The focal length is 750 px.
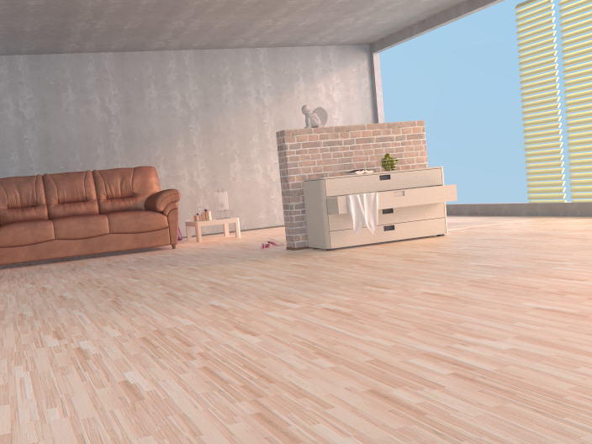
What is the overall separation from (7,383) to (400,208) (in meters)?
4.42

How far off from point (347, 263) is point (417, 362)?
287 cm

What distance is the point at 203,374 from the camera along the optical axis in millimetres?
2392

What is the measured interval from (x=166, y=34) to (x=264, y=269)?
4566 millimetres

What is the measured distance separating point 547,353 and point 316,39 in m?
8.31

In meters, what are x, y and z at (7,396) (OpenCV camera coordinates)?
(-0.92, 0.56, 2.33)

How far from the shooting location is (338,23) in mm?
9197

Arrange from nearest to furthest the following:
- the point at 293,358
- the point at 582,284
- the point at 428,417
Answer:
the point at 428,417 → the point at 293,358 → the point at 582,284

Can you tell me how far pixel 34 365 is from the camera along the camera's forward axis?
9.05ft

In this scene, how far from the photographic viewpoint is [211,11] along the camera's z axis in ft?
26.0

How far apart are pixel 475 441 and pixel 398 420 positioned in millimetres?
228

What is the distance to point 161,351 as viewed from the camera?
282cm

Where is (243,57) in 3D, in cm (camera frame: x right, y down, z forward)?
(-72, -223, 1020)

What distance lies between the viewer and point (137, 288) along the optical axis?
190 inches

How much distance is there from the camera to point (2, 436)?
1919 millimetres

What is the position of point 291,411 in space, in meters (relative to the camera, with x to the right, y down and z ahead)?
(-0.01, 0.49, 1.92)

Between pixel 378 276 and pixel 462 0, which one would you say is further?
pixel 462 0

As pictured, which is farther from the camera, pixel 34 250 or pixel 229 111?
pixel 229 111

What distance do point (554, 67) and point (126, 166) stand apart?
5.25m

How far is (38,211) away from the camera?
320 inches

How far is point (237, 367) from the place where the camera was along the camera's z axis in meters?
2.46

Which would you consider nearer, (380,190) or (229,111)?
(380,190)

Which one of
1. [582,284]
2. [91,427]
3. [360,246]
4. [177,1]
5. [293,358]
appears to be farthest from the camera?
[177,1]
